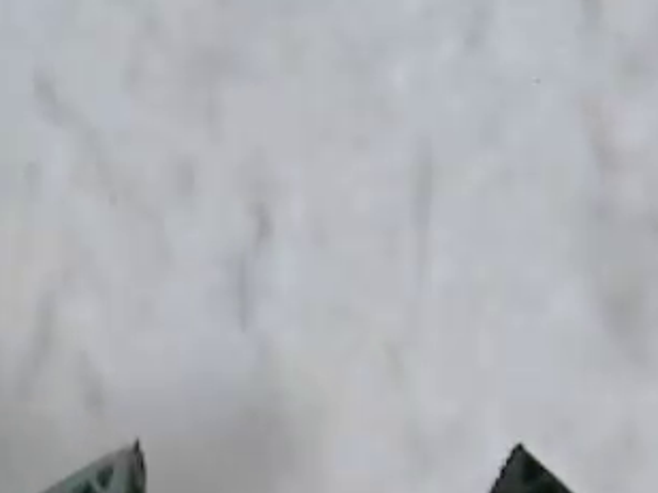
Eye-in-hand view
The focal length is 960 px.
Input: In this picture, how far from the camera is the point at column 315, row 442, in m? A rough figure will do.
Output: 0.17
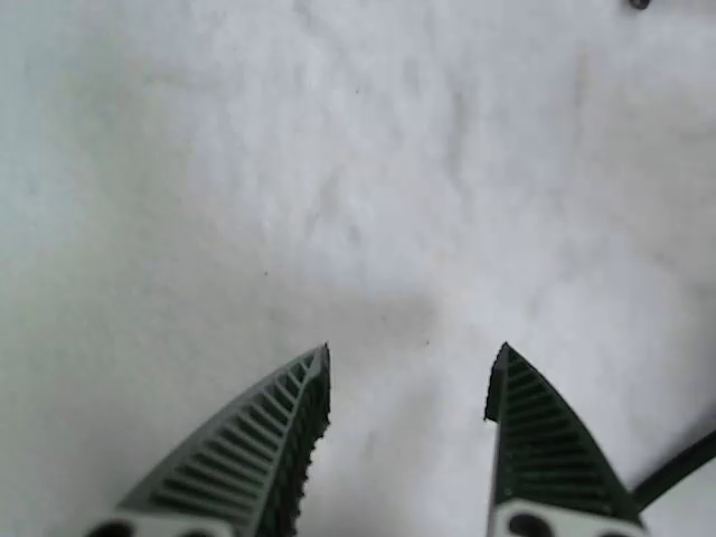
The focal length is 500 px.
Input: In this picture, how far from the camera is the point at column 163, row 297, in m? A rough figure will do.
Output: 0.16
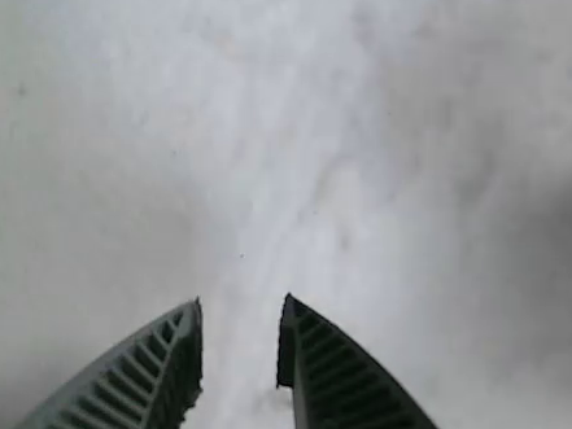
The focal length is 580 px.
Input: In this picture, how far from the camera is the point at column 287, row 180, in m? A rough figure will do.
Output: 0.17
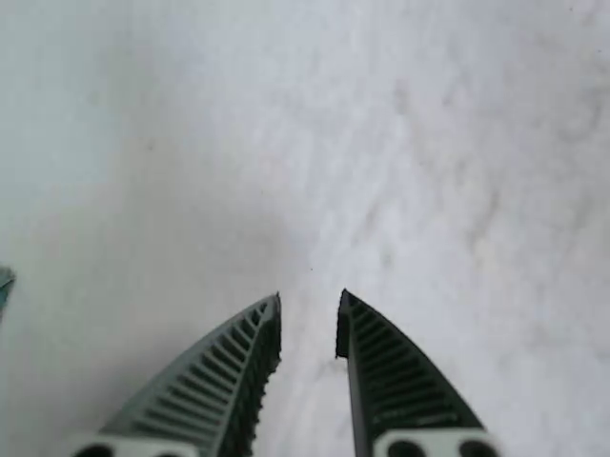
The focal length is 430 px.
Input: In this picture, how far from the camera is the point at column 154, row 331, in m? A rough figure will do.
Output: 0.18
